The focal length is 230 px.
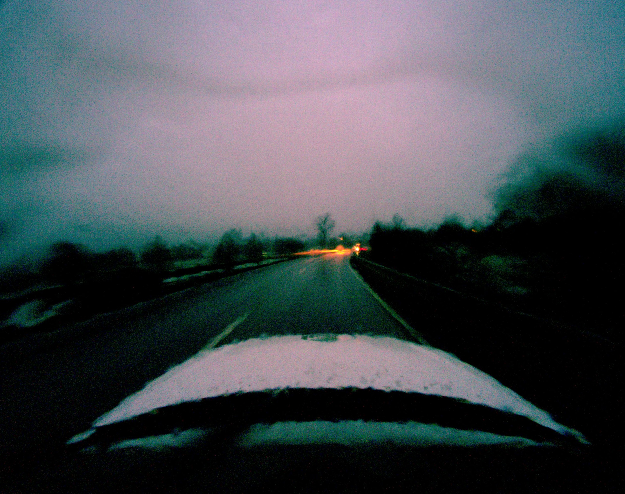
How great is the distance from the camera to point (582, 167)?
6.80 m

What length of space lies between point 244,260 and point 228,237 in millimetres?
67550

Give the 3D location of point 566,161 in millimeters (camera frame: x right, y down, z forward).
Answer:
(6997, -2318, 6555)

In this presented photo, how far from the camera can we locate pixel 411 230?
2347cm

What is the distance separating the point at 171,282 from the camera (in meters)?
9.97

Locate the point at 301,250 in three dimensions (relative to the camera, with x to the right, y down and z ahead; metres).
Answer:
(-4.24, 1.13, 62.30)

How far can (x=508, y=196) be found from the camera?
25.1 feet

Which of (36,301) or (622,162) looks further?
(622,162)

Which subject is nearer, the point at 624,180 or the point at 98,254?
the point at 624,180

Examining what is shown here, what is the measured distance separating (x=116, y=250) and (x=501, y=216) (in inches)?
1654

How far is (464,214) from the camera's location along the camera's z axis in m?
22.0

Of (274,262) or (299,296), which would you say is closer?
(299,296)

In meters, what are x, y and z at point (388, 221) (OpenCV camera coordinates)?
(9.01, -2.98, 29.38)

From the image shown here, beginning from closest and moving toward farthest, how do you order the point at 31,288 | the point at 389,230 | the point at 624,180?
the point at 31,288 → the point at 624,180 → the point at 389,230

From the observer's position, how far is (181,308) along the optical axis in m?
5.82

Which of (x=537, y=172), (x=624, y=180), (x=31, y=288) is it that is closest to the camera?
(x=31, y=288)

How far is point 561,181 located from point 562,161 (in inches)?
21.8

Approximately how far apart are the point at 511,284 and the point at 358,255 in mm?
11905

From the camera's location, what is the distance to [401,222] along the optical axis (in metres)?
40.3

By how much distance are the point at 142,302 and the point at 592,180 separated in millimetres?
12590

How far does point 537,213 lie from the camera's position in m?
7.50

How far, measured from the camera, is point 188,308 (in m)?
5.90

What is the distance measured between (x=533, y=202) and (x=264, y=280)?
1789 cm
